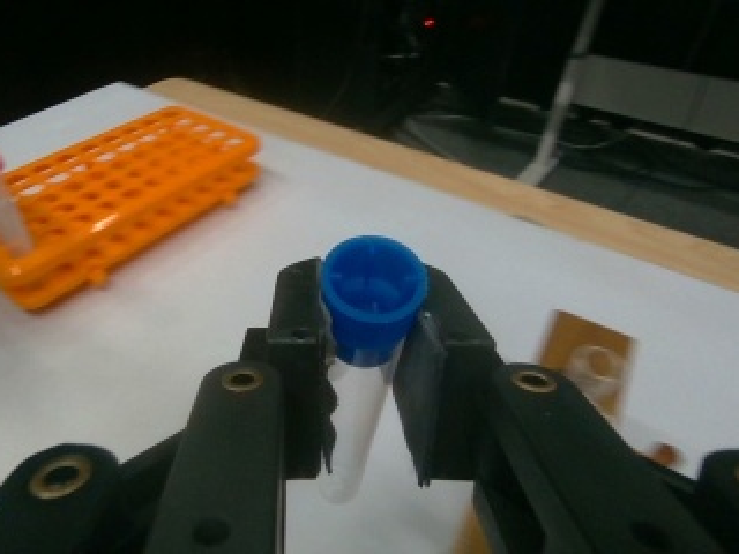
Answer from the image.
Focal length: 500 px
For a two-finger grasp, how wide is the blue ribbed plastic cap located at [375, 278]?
0.017 m or so.

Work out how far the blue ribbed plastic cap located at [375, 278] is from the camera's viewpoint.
The blue ribbed plastic cap located at [375, 278] sits about 0.095 m away.

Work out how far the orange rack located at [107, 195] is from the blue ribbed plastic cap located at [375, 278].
Looks like 0.335 m.

